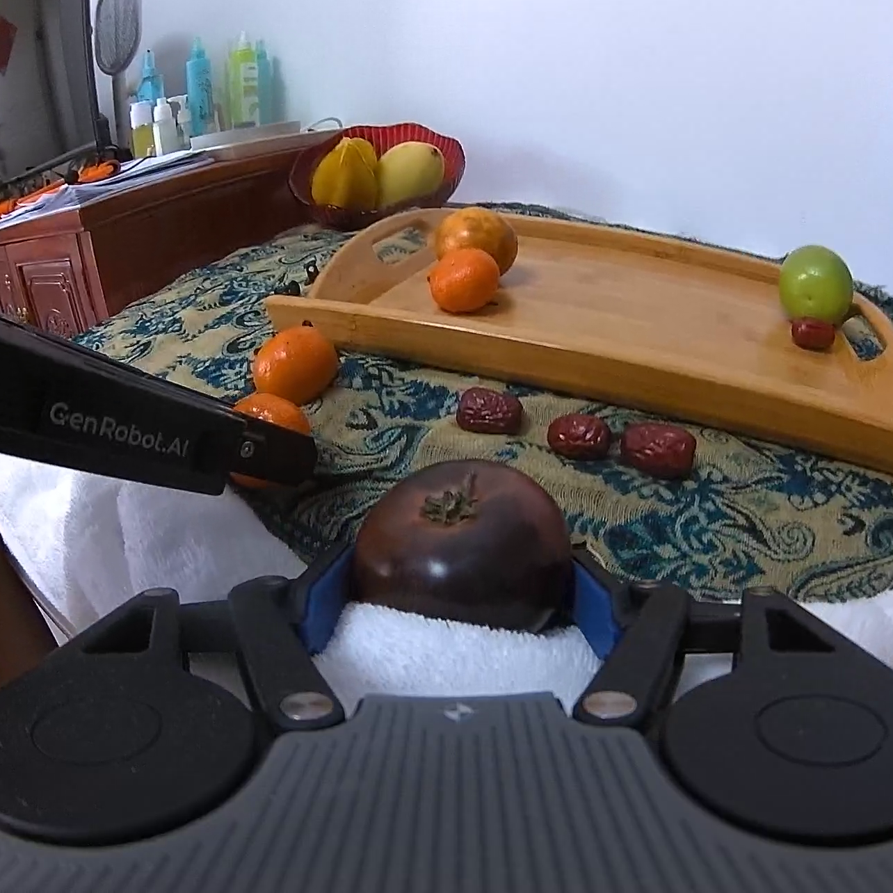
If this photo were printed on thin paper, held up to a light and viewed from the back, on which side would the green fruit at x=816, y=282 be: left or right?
Left.
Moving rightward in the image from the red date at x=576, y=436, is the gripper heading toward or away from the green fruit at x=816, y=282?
Toward.
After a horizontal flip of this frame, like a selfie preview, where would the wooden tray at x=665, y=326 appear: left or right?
Left.
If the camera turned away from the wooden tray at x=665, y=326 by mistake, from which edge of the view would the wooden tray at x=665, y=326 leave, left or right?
Right.
